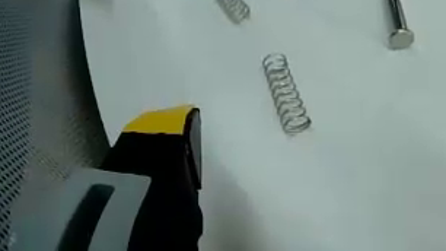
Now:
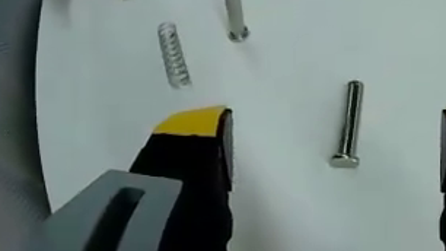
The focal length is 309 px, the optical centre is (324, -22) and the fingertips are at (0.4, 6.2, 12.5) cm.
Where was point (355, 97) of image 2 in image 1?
[393, 2]
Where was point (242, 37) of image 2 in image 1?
out of view
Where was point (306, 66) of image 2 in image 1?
out of view
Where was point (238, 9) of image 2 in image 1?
out of view
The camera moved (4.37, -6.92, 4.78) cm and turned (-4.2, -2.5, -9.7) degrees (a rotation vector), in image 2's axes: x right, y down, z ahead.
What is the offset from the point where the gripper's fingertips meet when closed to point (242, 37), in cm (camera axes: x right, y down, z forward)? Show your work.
Match in image 1: out of view, so can't triangulate
Depth ~ 23.0 cm
Right of the camera ~ -6.4 cm
Down from the camera ~ 4.5 cm
Offset = (right, down, depth) - fingertips = (-6.4, 4.5, 23.0) - (0.4, 6.2, 12.5) = (-6.8, -1.7, 10.5) cm
Is that point where the fingertips would close? no
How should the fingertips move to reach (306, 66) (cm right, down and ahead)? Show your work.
Match in image 1: out of view, so can't triangulate
Depth ~ 22.0 cm
Right of the camera = (x - centre x) * depth / focal length = (306 - 324) * 22.0 / 309 = -1.3 cm
Down from the camera = (y - centre y) * depth / focal length = (66 - (-22)) * 22.0 / 309 = 6.3 cm
Offset = (right, down, depth) - fingertips = (-1.3, 6.3, 22.0) - (0.4, 6.2, 12.5) = (-1.7, 0.1, 9.5) cm
Is that point where the fingertips would close? no
